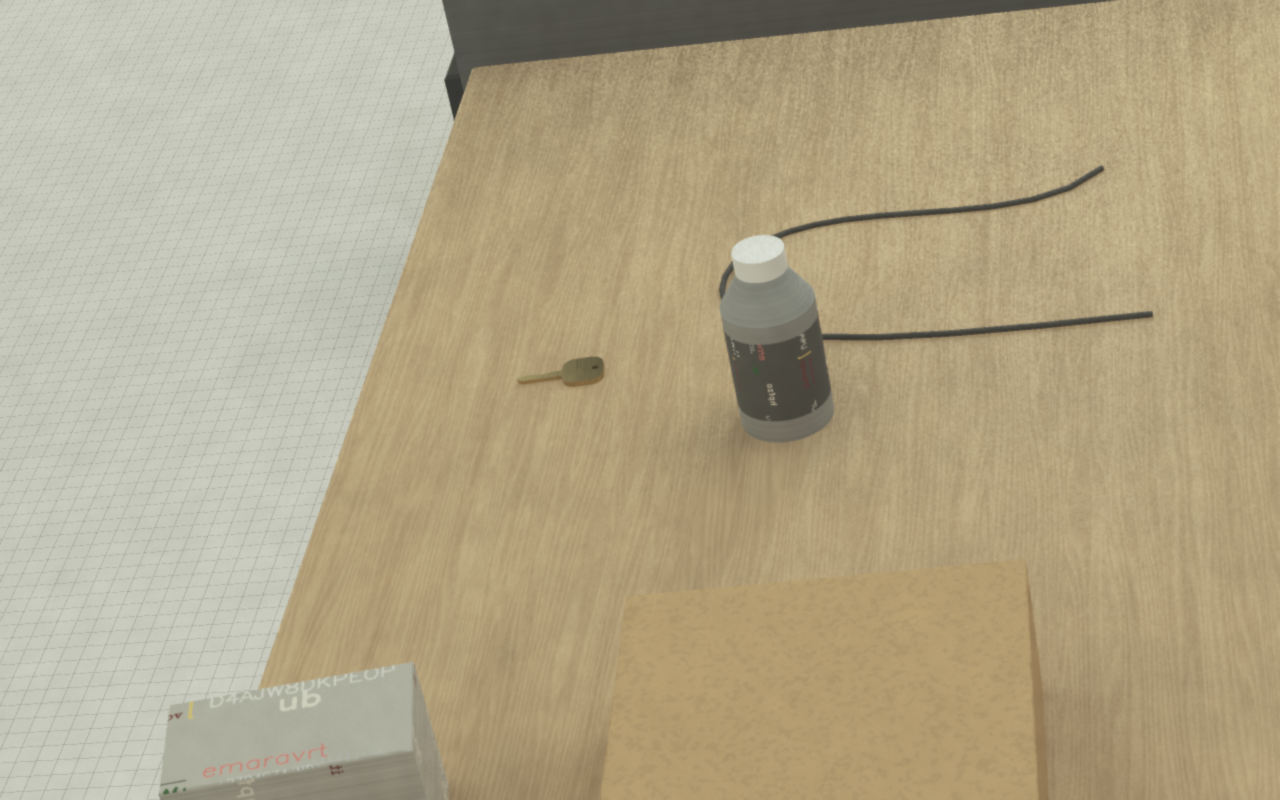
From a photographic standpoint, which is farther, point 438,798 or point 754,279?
point 754,279

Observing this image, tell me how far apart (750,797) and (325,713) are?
23.0 cm

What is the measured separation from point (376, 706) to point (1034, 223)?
0.619 m

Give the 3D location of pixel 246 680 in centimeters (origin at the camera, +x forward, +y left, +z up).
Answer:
(288.4, 38.8, -27.7)

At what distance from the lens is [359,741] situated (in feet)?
4.592

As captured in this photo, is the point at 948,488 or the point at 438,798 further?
the point at 948,488

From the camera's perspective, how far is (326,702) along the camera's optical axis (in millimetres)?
1429

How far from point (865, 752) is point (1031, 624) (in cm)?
12.9

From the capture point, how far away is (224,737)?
1.421 m

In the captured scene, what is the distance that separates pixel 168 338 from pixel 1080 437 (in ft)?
6.539

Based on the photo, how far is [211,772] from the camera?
1400 millimetres

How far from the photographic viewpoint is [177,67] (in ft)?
13.357

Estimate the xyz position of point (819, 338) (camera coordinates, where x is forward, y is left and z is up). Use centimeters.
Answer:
(167.0, -10.3, 3.5)

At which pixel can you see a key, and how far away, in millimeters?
(572, 373), 1781 millimeters

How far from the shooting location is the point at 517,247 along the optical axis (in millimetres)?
1927

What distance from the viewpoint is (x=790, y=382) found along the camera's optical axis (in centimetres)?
166.5

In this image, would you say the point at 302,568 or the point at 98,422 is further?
the point at 98,422

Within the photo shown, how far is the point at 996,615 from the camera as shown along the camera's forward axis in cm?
139.3
